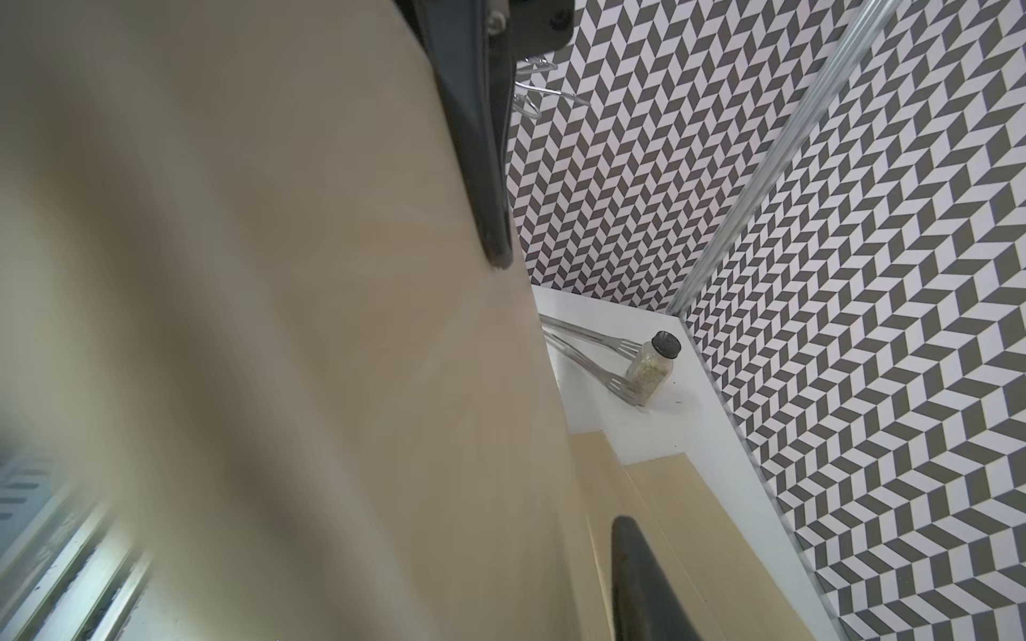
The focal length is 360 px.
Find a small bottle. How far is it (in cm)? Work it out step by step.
Position in the image: (650, 368)
Edge pixels: (635, 390), (673, 335)
Size in the image = √((673 − 635)² + (390 − 335)²) = 67 px
True size ≈ 9.9 cm
Distance = focal length × true size ÷ size in the image = 360 × 9.9 ÷ 67 = 53.2 cm
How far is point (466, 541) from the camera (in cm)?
6.5
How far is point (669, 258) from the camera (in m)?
0.777
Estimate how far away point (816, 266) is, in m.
0.547
